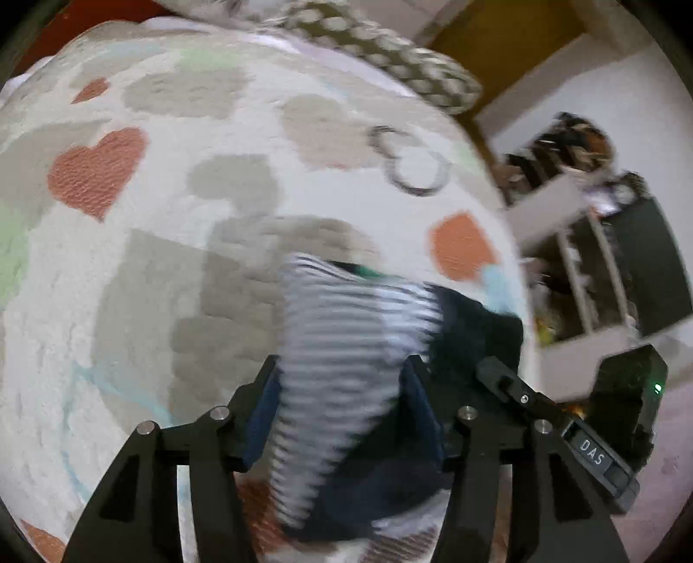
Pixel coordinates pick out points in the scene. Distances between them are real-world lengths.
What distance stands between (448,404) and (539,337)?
1476 mm

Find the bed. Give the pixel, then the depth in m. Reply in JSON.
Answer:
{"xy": [130, 303], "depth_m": 0.110}

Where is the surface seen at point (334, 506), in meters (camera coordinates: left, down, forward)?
(0.004, 0.099, 0.093)

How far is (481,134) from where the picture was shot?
86.66 inches

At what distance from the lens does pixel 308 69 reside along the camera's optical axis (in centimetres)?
26.4

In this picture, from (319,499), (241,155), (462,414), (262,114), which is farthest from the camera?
(262,114)

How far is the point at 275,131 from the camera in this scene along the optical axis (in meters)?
0.199

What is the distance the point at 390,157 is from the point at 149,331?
26.8 cm

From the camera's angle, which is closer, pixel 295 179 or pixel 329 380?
pixel 329 380

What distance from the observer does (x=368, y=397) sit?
0.111m

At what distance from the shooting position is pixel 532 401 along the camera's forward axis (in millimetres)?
112

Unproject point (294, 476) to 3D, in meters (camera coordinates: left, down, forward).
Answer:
(0.022, 0.084, 0.098)

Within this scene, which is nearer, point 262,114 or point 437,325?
point 437,325

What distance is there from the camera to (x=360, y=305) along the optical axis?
123 millimetres

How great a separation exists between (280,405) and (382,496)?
6.7 cm

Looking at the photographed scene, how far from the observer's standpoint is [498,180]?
6.005 feet

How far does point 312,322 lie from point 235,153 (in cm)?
14.7

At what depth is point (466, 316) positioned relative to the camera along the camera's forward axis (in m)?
0.140

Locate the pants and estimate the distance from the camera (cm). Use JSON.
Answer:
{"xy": [347, 347], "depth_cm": 11.5}
